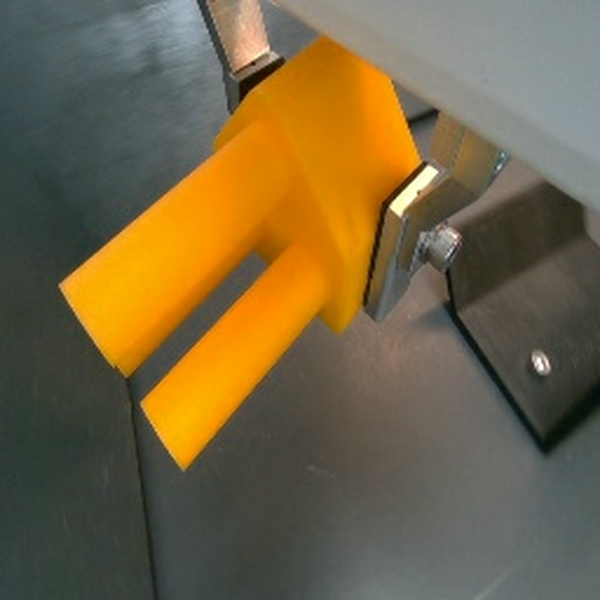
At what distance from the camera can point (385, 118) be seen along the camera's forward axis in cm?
11.5

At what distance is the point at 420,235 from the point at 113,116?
0.251m

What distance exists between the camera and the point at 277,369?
0.232 metres

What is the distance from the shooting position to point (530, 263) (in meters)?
0.251

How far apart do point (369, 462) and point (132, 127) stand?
241 mm

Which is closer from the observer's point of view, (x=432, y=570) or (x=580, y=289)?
(x=432, y=570)

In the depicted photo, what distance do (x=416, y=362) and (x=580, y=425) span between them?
0.092 meters

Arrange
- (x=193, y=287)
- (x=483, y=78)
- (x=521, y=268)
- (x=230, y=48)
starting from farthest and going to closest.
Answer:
(x=521, y=268)
(x=230, y=48)
(x=193, y=287)
(x=483, y=78)

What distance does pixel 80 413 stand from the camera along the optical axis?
7.51 inches

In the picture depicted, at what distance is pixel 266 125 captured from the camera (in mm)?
105

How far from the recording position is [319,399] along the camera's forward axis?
0.727ft

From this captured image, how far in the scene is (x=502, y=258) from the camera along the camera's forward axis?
0.799 ft

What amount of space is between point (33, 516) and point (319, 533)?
12.9cm

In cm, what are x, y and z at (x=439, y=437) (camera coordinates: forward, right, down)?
(20.8, 8.3, 5.8)

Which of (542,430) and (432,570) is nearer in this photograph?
(432,570)

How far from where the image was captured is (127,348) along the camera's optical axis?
0.091m

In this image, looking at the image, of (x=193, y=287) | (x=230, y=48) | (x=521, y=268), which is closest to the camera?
(x=193, y=287)

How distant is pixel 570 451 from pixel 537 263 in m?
0.098

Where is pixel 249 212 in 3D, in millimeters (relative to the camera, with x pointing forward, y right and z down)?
(103, -12, -19)

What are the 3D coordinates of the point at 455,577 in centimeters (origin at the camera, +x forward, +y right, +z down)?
(17.6, 7.9, 10.0)

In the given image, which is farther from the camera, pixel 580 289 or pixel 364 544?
pixel 580 289

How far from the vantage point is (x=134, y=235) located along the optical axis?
93 millimetres

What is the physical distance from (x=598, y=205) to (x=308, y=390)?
0.600 ft
